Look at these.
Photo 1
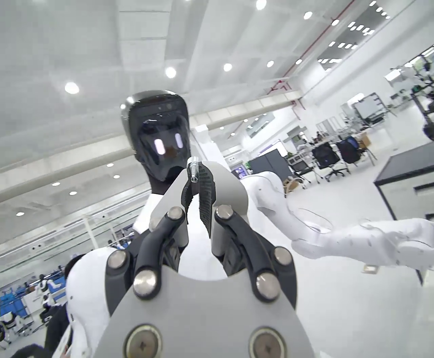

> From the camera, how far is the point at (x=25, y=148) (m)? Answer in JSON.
{"result_m": 3.92}
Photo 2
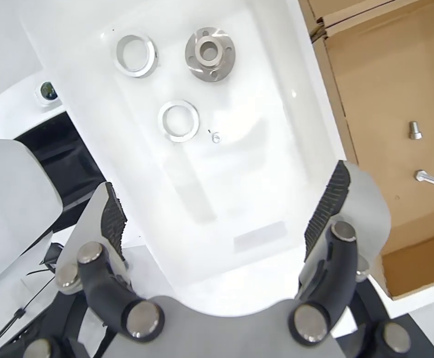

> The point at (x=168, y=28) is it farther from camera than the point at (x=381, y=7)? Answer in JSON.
{"result": true}
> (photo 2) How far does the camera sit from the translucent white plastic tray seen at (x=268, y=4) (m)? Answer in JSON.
{"result_m": 0.22}
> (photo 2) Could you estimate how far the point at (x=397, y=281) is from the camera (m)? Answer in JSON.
{"result_m": 0.27}
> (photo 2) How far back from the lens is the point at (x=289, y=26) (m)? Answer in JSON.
{"result_m": 0.23}
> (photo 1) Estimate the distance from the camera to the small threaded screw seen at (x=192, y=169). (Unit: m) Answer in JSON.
{"result_m": 0.13}
